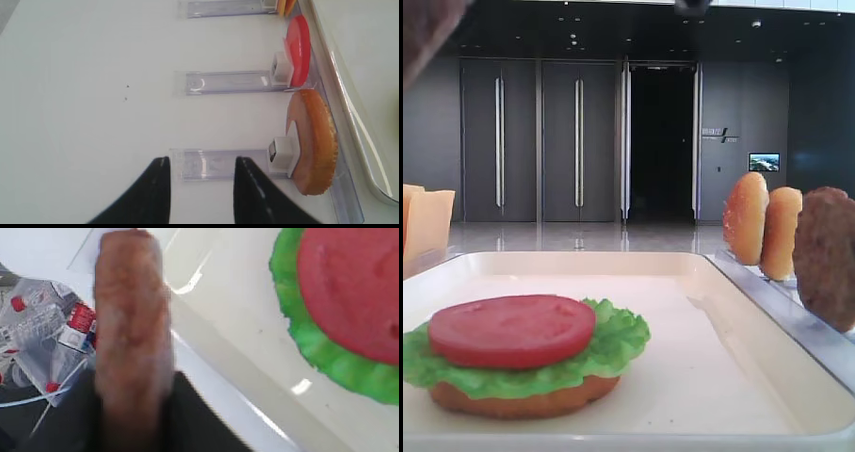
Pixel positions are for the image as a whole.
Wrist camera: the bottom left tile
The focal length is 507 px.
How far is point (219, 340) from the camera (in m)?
0.281
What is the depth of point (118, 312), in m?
0.103
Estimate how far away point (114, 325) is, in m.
0.103
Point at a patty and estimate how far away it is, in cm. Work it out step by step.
Position in the image: (131, 315)
Edges: (100, 397), (167, 396)
Size in the image = √((167 - 100)² + (397 - 396)²) = 67 px
True size ≈ 1.3 cm
Distance from the camera = focal length · true size / size in the image = 507 · 1.3 / 67 = 9.8 cm
